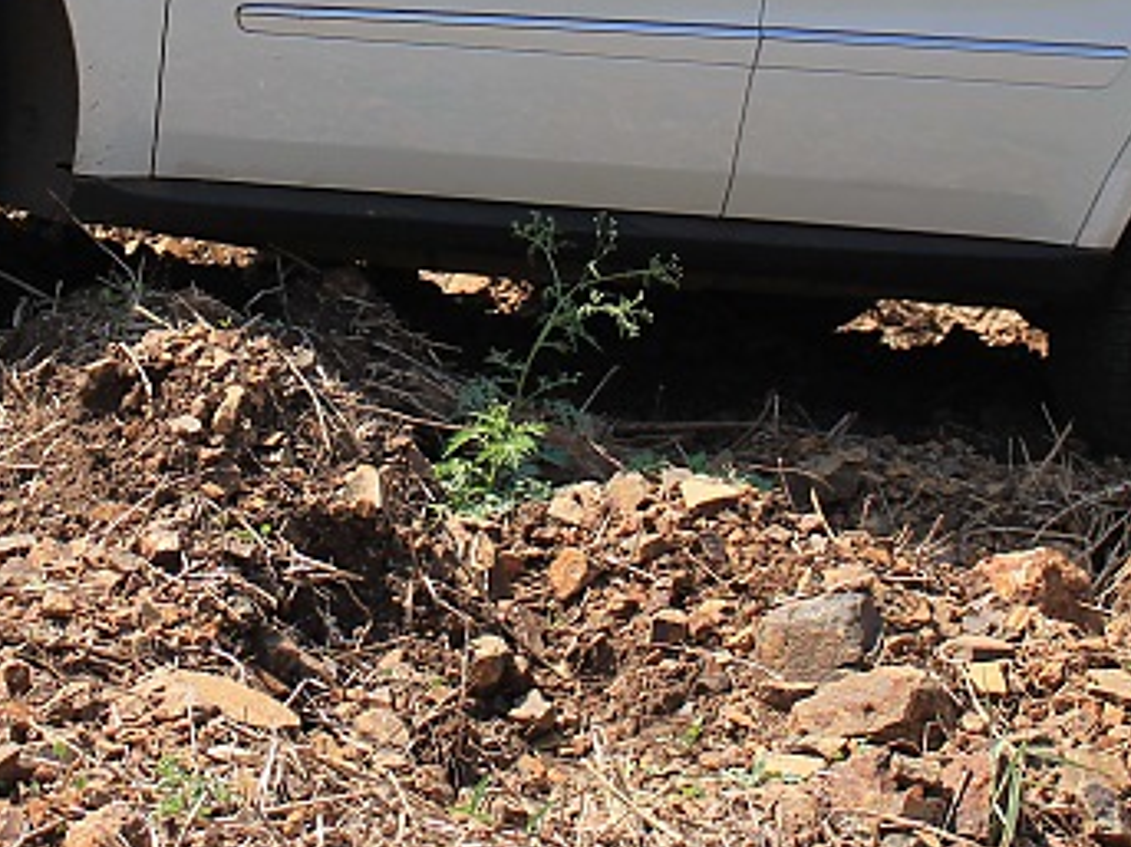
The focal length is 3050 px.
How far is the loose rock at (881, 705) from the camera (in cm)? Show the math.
Endpoints: (791, 709), (952, 709)
Actual size ≈ 24.2 cm
Size in the image = 952 − 791 = 161 px
Depth = focal length × actual size ÷ size in the image = 3050 × 24.2 ÷ 161 = 458.4 cm
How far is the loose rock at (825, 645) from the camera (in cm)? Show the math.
Endpoints: (755, 640), (879, 640)
Actual size ≈ 19.4 cm
Size in the image = 879 − 755 = 124 px
Depth = focal length × actual size ÷ size in the image = 3050 × 19.4 ÷ 124 = 477.2 cm
